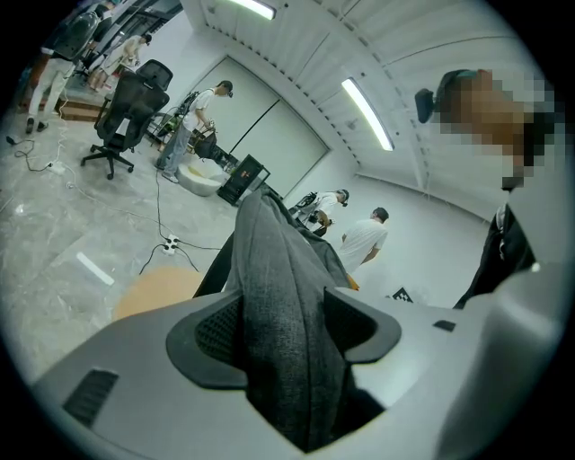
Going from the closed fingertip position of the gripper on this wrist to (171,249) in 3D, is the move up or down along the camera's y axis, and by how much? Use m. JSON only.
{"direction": "down", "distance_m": 0.122}

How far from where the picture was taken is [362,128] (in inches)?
76.02

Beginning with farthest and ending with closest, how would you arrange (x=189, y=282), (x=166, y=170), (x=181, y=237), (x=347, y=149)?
(x=347, y=149) → (x=166, y=170) → (x=181, y=237) → (x=189, y=282)

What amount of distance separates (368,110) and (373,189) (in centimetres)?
181.1

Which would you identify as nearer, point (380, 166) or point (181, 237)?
point (181, 237)

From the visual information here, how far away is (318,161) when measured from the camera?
307.4 cm

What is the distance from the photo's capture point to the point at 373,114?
116.1 cm

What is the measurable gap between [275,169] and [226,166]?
3.531 ft

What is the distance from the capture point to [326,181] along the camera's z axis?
10.276 feet

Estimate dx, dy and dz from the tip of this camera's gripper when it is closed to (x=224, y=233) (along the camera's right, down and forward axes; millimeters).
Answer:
(-800, 29, 1520)

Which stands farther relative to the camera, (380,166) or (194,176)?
(380,166)

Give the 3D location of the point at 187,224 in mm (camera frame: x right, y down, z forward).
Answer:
(-1035, -26, 1231)

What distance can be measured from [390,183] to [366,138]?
41.20 inches

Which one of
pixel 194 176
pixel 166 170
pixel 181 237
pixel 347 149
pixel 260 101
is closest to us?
pixel 181 237

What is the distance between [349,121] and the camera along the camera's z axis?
5.443 ft

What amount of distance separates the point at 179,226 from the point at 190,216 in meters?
0.293

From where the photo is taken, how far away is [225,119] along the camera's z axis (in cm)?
220.0

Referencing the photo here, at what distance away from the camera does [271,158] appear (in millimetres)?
2826

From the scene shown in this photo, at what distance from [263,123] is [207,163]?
145.4cm

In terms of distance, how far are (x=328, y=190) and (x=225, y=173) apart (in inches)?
95.19

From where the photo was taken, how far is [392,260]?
1.763 meters

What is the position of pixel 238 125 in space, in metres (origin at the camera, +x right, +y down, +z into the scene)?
(-0.991, -2.104, 2.332)

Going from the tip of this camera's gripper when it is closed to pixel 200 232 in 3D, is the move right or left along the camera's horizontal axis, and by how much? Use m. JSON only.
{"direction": "left", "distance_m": 0.925}

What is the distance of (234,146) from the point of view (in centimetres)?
252.3

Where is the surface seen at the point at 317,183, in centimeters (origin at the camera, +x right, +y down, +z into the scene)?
(74.8, -103.5, 312.1)

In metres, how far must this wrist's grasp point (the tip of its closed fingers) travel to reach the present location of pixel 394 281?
2.294

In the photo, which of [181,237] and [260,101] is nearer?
[181,237]
